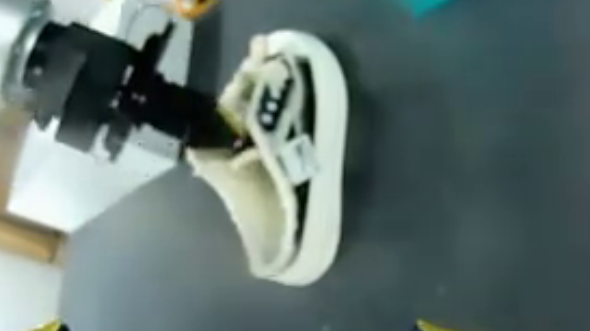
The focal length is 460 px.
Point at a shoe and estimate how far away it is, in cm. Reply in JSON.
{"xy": [277, 187], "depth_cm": 36.4}
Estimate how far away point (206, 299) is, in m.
0.484
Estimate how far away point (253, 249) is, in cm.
38.7
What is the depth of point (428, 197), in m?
0.328
